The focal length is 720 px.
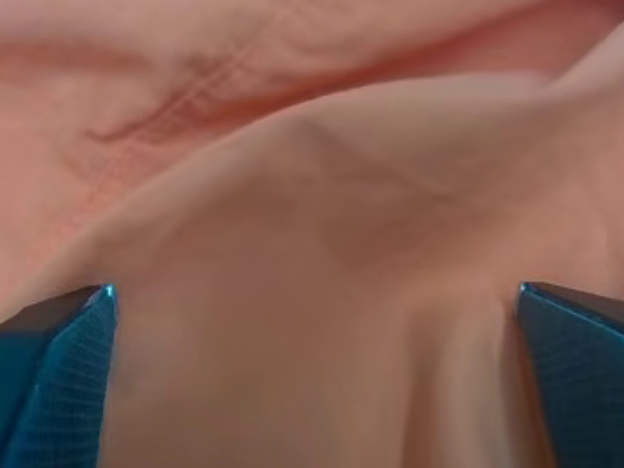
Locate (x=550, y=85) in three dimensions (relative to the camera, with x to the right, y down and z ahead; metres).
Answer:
(0.036, -0.022, 0.110)

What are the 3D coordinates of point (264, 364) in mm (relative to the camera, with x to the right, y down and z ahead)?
(-7, 18, 98)

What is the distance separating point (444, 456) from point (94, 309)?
0.049 m

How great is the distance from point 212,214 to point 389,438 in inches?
1.53

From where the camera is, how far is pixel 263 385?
0.097 meters

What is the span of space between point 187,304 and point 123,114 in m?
0.030

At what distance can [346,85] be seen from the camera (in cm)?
11.0

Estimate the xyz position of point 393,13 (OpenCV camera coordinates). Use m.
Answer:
(0.012, -0.033, 0.109)

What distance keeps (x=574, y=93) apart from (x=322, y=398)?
2.31 inches

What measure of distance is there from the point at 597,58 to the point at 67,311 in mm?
86

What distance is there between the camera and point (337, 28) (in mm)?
108

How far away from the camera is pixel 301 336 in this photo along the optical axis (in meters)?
0.100

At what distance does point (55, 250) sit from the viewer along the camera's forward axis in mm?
99

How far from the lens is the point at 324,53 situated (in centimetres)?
10.8

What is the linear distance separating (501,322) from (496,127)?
0.093 ft

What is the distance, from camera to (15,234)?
100 mm

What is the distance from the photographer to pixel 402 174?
0.338ft

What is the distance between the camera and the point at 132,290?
0.323ft
